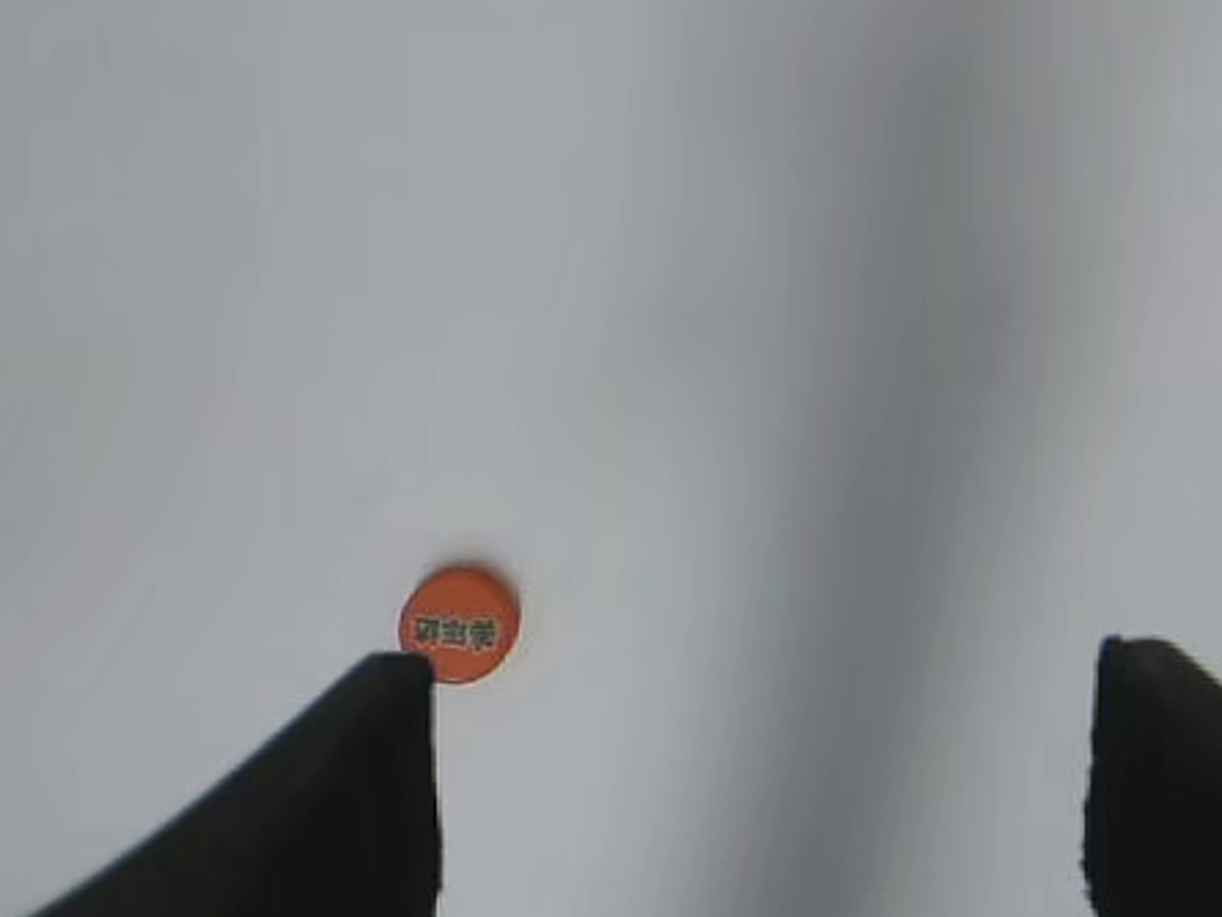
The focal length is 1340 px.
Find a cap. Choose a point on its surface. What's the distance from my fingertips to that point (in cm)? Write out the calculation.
Where the fingertips would meet: pixel (773, 751), depth ≈ 12.1 cm
Cap: pixel (459, 624), depth ≈ 35.6 cm
Forward = object depth − fingertip depth = 35.6 − 12.1 = 23.5 cm
Right of the fingertips ≈ -8.5 cm
Down from the fingertips ≈ 1.6 cm
Total distance = √(forward² + right² + down²) = √(23.5² + (-8.5)² + 1.6²) = 25.0 cm
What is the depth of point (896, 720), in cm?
37.0
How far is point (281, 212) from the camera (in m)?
0.351
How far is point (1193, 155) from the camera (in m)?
0.364
